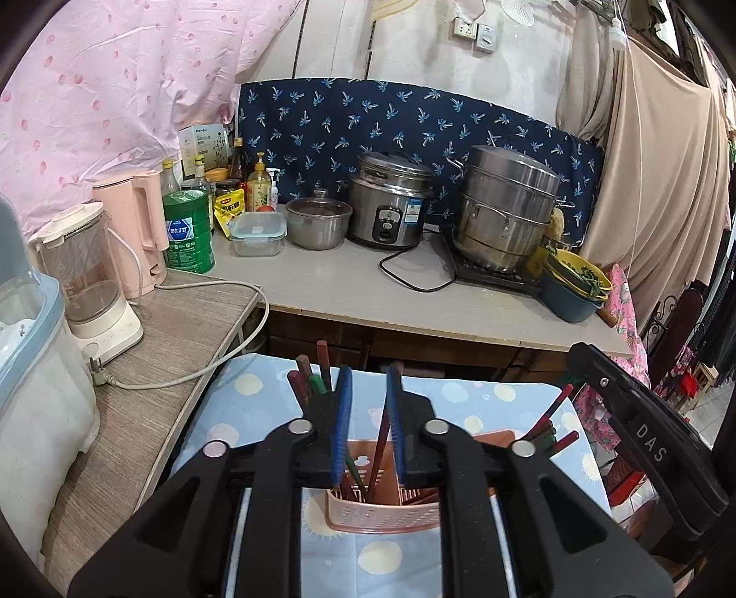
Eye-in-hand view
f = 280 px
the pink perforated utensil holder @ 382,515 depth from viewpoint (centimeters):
20.1
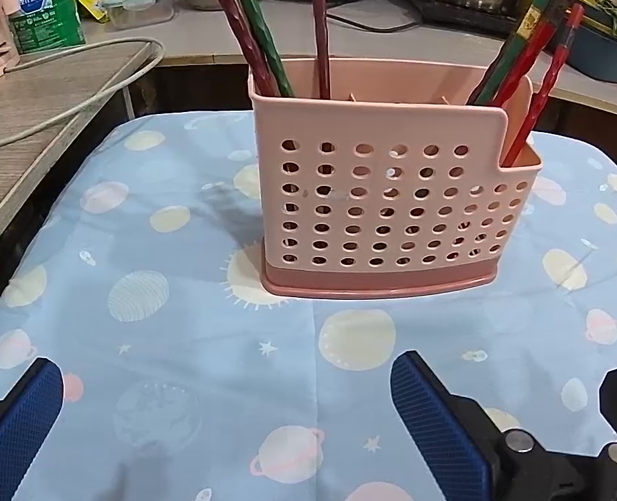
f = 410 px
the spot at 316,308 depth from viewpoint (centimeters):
28.3
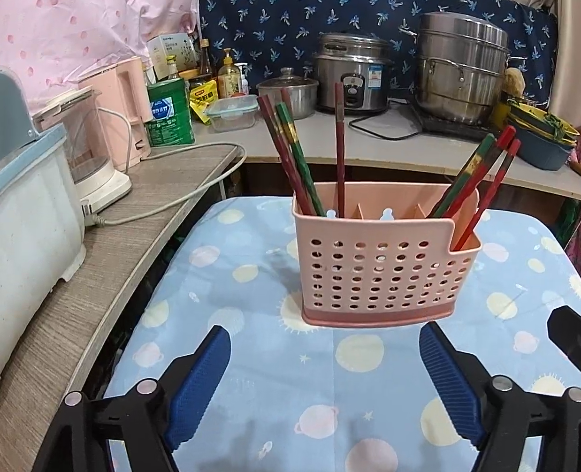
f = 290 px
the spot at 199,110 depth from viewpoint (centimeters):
86.0
